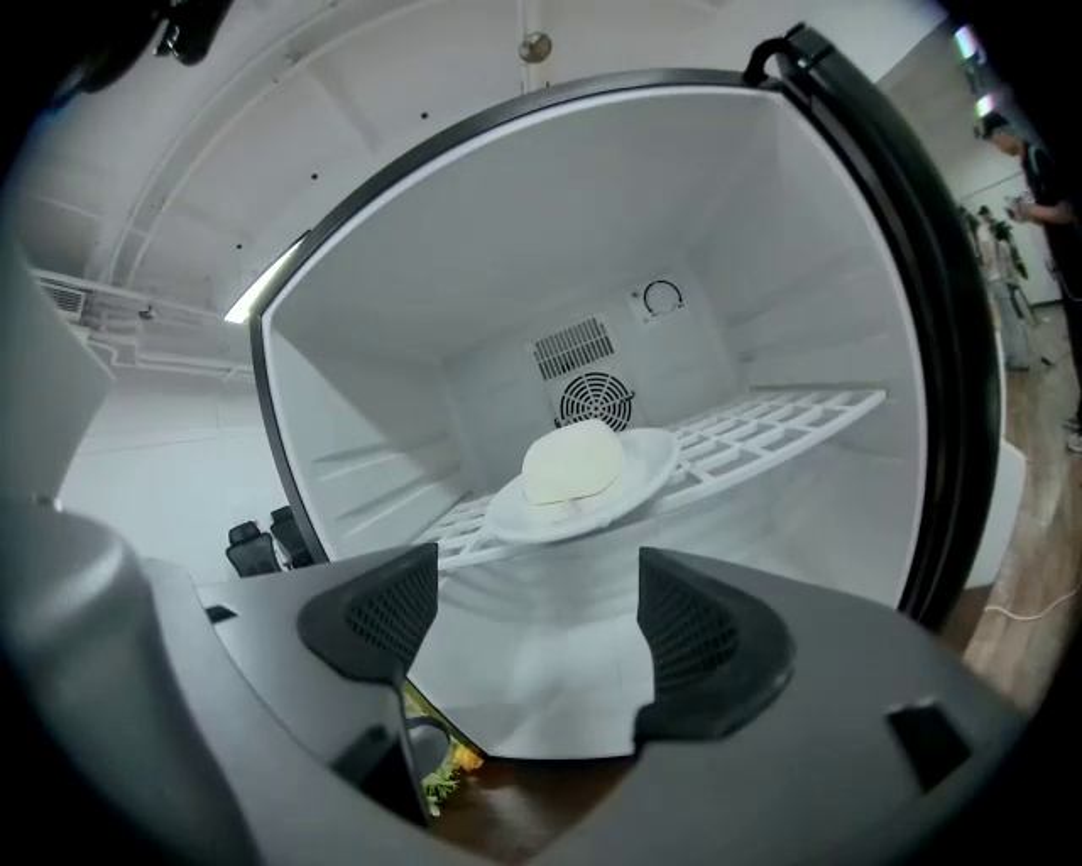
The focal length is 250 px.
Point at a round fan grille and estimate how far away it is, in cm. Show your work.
Pixel: (595, 394)
Endpoints: (562, 397), (629, 403)
Span in the image = √((629 − 562)² + (403 − 397)²) = 67 px
True span ≈ 7.7 cm
Distance from the camera = focal length × true span / span in the image = 250 × 7.7 / 67 = 28.7 cm
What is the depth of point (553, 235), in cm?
16.5
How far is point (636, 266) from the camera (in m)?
0.245
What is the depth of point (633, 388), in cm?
28.1
